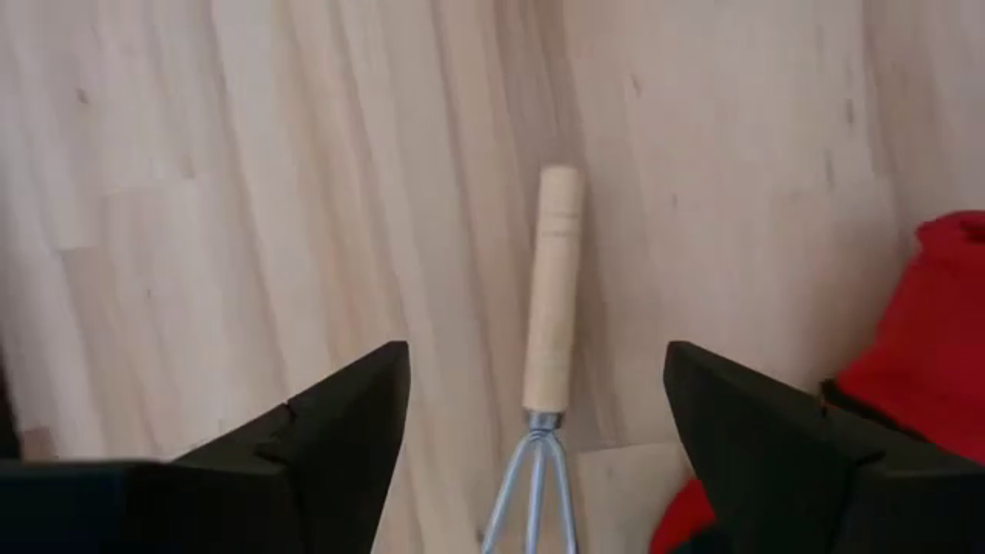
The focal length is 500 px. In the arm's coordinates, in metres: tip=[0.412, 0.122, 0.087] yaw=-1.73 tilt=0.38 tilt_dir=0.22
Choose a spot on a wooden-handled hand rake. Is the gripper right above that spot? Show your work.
Wooden-handled hand rake: at (553, 293)
Where the gripper would land: (555, 330)
Offset right in the picture ≈ 0.000 m
Offset up in the picture ≈ 0.014 m
Picture right, in the arm's axes = (cos(yaw), sin(yaw)) = (cos(-1.73), sin(-1.73)) = (-0.159, -0.987)
Picture up, in the arm's axes = (-sin(yaw), cos(yaw)) = (0.987, -0.159)
Move = offset right × picture right + offset up × picture up = 0.000 × (-0.159, -0.987) + 0.014 × (0.987, -0.159) = (0.014, -0.002) m
Goal = tip + move = (0.412, 0.122) + (0.014, -0.002) = (0.426, 0.120) m
Distance to move = √(0.014² + (-0.002)²) = 0.014 m
Lined up (within 0.02 m)? 0.014 < 0.02, so yes
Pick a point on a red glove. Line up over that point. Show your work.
Red glove: at (924, 339)
Where the gripper would land: (555, 330)
Offset right in the picture ≈ 0.116 m
Offset up in the picture ≈ 0.000 m
Picture right, in the arm's axes = (cos(yaw), sin(yaw)) = (cos(-1.73), sin(-1.73)) = (-0.159, -0.987)
Picture up, in the arm's axes = (-sin(yaw), cos(yaw)) = (0.987, -0.159)
Move = offset right × picture right + offset up × picture up = 0.116 × (-0.159, -0.987) + 0.000 × (0.987, -0.159) = (-0.018, -0.114) m
Goal = tip + move = (0.412, 0.122) + (-0.018, -0.114) = (0.394, 0.008) m
Distance to move = √((-0.018)² + (-0.114)²) = 0.115 m
Lined up before the move (within 0.02 m)? 0.115 ≥ 0.02, so no
